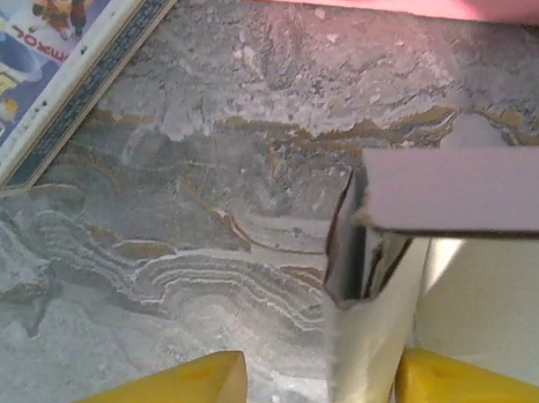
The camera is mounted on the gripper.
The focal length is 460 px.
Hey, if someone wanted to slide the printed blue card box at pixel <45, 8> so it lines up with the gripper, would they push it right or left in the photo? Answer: Right.
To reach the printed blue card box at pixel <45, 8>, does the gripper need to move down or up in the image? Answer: Up.
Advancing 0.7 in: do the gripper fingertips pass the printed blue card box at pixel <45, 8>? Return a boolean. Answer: False
